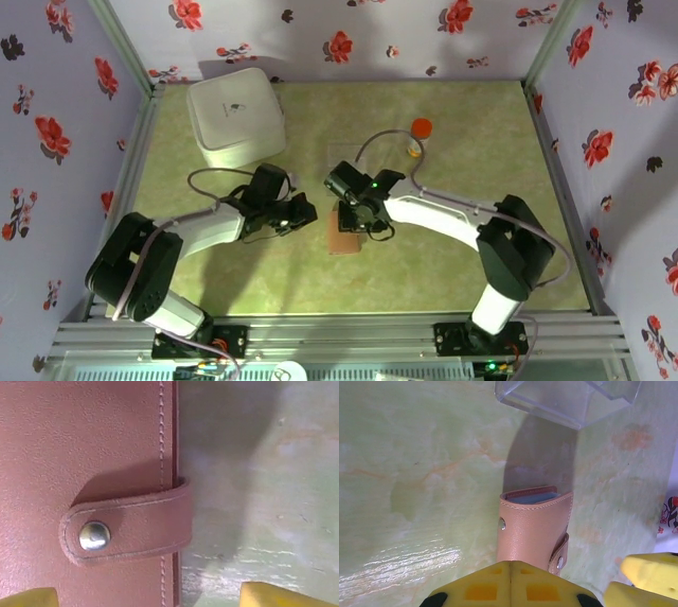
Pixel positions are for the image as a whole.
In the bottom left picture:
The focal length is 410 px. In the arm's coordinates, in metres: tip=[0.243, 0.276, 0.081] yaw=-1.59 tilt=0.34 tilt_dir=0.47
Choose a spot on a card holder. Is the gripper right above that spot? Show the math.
Card holder: at (64, 496)
Going straight down, the gripper lands at: (168, 537)
Gap right in the picture ≈ -0.033 m
Gap up in the picture ≈ 0.015 m
Picture right, in the arm's axes = (cos(yaw), sin(yaw)) = (cos(-1.59), sin(-1.59)) = (-0.019, -1.000)
Picture up, in the arm's axes = (-sin(yaw), cos(yaw)) = (1.000, -0.019)
Move = gap right × picture right + gap up × picture up = -0.033 × (-0.019, -1.000) + 0.015 × (1.000, -0.019) = (0.016, 0.033) m
New position = tip + move = (0.243, 0.276) + (0.016, 0.033) = (0.259, 0.309) m
Distance to move = √(0.016² + 0.033²) = 0.037 m
Lined up (within 0.02 m)? 0.037 ≥ 0.02, so no
